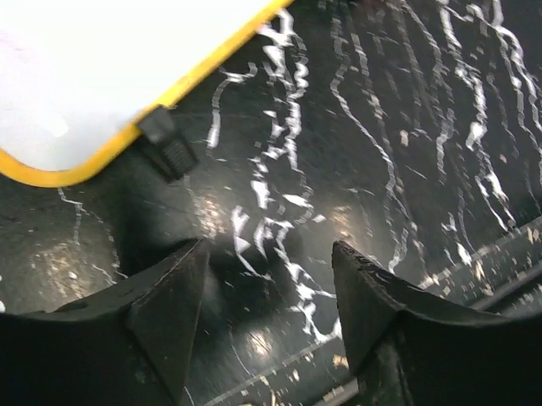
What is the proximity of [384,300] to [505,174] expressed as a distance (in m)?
0.199

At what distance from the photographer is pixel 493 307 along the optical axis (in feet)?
0.741

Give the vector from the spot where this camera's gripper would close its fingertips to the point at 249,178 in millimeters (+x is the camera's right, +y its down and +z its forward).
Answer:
(-10, -34, 19)

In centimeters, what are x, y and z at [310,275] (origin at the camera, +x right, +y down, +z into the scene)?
(2.0, 3.7, 17.6)

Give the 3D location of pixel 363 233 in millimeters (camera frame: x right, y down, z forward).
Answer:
(52, 15, 189)

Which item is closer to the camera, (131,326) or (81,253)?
(131,326)

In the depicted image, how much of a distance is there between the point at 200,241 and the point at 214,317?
0.038 metres

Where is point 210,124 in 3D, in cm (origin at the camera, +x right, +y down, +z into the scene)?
(-3.0, -4.0, 16.3)

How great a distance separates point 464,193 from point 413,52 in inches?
3.82

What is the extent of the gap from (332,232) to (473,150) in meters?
0.122

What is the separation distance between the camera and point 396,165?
199 mm

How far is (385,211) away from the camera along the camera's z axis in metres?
0.195

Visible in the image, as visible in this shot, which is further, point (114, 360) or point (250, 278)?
point (250, 278)

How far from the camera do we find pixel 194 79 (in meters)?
0.138

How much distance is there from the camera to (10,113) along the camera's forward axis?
0.101m

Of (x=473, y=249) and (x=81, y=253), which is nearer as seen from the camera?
(x=81, y=253)

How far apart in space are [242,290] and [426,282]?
0.117 meters

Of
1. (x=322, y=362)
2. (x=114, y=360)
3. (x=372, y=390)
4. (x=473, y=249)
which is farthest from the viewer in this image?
(x=473, y=249)

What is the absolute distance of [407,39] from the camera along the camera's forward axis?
8.16 inches

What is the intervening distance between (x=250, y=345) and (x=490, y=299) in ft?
0.584

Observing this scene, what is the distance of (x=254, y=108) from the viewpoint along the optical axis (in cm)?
17.1

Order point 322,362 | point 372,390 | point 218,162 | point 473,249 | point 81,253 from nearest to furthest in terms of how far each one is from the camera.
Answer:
point 372,390 < point 81,253 < point 218,162 < point 322,362 < point 473,249

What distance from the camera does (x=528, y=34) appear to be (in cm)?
24.6

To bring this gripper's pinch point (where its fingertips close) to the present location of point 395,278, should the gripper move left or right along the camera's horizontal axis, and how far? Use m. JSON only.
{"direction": "right", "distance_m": 0.044}

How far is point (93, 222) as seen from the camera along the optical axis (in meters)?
0.143

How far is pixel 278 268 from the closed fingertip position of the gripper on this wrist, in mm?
26

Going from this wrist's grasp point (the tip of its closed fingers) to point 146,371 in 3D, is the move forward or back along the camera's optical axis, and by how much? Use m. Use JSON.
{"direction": "back", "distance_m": 0.061}
